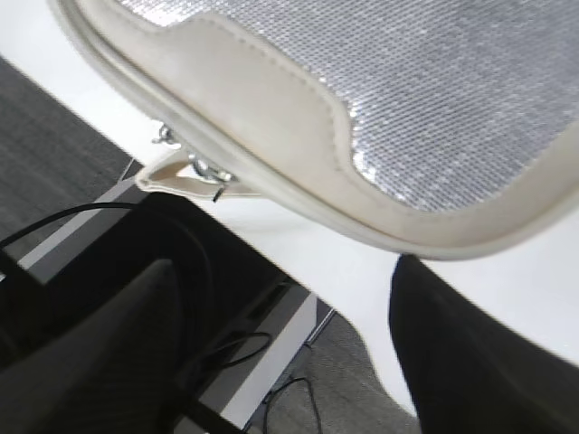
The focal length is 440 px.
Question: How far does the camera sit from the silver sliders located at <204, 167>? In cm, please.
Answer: 14.4 centimeters.

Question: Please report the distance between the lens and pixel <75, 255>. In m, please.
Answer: 0.602 meters.

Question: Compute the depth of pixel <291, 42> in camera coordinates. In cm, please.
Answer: 11.7 centimeters.

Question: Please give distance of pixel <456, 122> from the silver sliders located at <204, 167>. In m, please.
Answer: 0.077 meters.

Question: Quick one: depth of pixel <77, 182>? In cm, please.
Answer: 122.6 centimeters.

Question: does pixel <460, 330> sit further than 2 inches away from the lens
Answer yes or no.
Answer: Yes.

